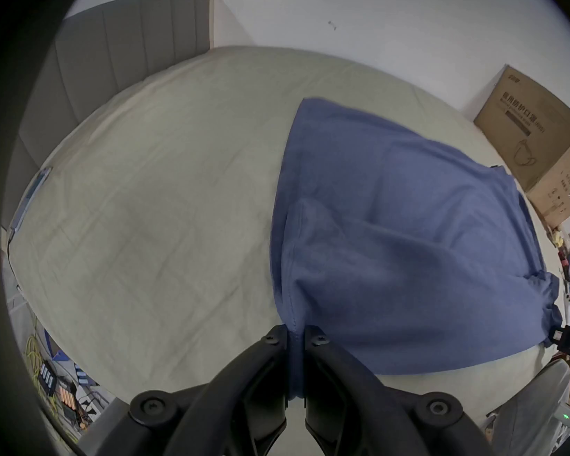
1. Relative to the camera, is the surface at (x=400, y=382) farther off than the surface at (x=350, y=372)? Return JSON.
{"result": true}
2. In the actual world, the surface at (x=214, y=221) is how far from the surface at (x=284, y=273)? Report lengths in mm. Return JSON.
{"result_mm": 73}
3. How far would I have to move to get from the surface at (x=400, y=382) to the surface at (x=259, y=122) in a straight line? Report lengths in mm. Return JSON.
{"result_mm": 333}
4. Can you tell how far the surface at (x=284, y=273) is from the camera? Report lengths in mm. Return JSON.
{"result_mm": 136}
5. Is distance camera to the surface at (x=202, y=220) smaller than 94mm? Return JSON.
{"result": false}
6. I'm trying to tell which is farther from the camera, the surface at (x=258, y=73) or the surface at (x=259, y=122). Return JSON.
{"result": "surface at (x=258, y=73)"}
